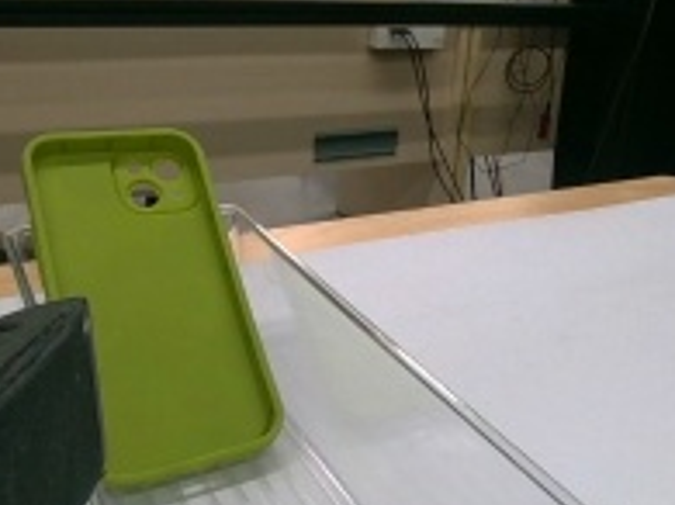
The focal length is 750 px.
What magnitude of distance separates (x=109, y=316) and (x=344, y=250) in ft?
0.722

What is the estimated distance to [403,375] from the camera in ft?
0.743

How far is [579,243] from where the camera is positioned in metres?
0.528

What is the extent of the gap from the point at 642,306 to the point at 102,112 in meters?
1.211

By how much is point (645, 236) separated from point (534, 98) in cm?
140.9

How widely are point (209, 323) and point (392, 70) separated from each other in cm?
143.8

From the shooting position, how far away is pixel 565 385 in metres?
0.354

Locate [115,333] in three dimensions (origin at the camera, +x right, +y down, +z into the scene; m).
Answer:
(-0.086, 0.032, 0.296)

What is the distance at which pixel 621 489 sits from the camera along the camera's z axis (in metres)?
0.285

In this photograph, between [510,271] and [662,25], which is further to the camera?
[662,25]

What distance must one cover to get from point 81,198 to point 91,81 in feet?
3.849

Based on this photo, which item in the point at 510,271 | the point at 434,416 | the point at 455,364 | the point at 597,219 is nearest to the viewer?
the point at 434,416

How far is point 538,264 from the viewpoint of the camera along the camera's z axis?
48.9cm

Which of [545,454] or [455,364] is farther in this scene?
[455,364]

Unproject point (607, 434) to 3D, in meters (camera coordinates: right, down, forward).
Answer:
(0.117, 0.079, 0.317)

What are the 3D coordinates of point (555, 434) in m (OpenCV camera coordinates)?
(0.094, 0.079, 0.318)

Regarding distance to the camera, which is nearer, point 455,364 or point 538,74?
point 455,364

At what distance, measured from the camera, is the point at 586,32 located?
5.019 feet

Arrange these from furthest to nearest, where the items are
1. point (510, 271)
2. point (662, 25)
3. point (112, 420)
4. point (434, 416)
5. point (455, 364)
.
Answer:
point (662, 25) > point (510, 271) > point (455, 364) > point (112, 420) > point (434, 416)

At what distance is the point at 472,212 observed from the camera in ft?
2.127

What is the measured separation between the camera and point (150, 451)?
277 mm

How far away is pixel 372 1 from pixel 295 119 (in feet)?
1.420

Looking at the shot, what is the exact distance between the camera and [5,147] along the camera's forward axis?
54.43 inches
